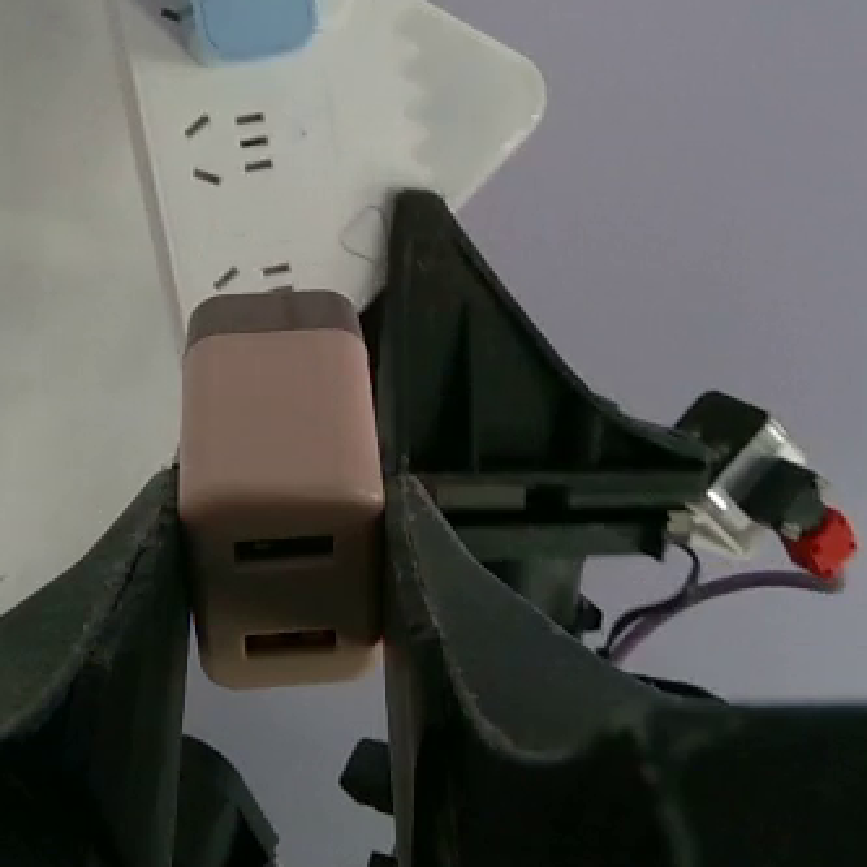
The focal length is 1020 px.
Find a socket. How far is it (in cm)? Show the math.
Location: (277, 162)
Endpoints: (130, 105), (482, 35)
Span in the image = sqrt((482 - 130)^2 + (105 - 35)^2) = 359 px
True span ≈ 9.8 cm
Distance = focal length * true span / span in the image = 1020 * 9.8 / 359 = 27.8 cm
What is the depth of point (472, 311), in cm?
28.7
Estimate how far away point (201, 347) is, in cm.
14.4
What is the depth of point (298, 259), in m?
0.279
